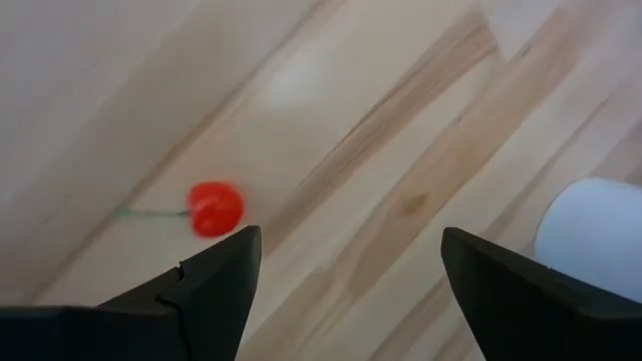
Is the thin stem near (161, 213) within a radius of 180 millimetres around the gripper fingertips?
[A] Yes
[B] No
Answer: A
